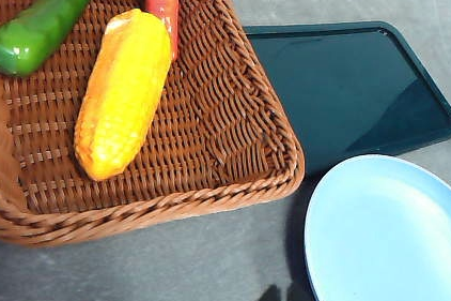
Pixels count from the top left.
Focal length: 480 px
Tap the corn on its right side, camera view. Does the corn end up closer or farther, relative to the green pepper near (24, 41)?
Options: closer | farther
closer
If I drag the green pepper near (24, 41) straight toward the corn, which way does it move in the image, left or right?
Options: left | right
right
